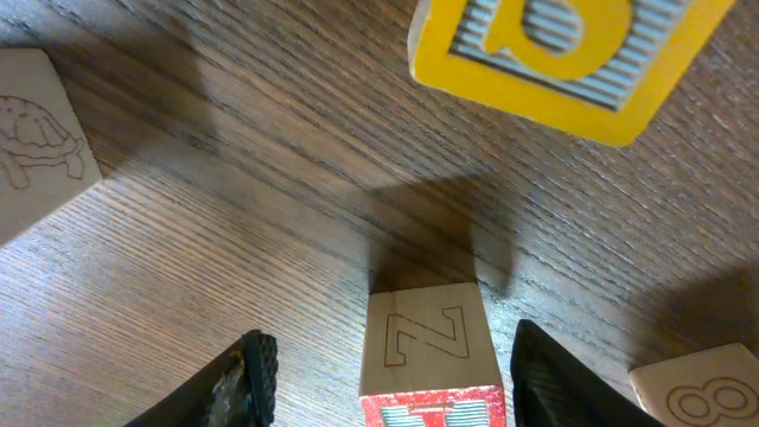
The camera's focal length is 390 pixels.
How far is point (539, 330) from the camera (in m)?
0.09
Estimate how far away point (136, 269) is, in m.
0.10
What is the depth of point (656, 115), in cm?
7.6
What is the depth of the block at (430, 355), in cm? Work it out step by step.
True span ≈ 2.9 cm
Edge pixels: (363, 355), (495, 355)
Span in pixels = 495 - 363 = 132 px
Distance from the camera = focal length · true span / span in pixels = 390 · 2.9 / 132 = 8.6 cm
